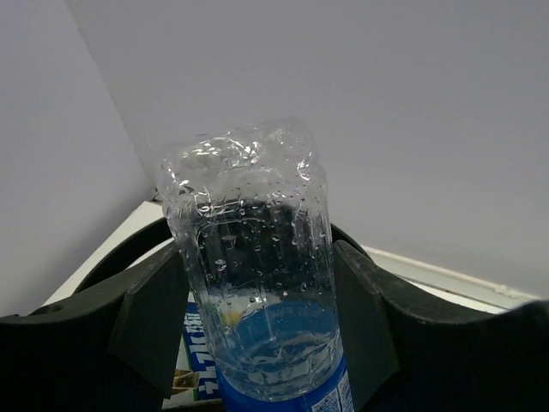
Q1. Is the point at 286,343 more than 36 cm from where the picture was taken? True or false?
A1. false

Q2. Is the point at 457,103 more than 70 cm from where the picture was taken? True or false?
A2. false

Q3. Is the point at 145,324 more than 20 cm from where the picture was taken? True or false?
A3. false

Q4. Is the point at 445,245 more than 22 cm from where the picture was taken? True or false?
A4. true

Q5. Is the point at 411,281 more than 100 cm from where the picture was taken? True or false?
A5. false

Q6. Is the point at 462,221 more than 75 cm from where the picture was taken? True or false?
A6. false

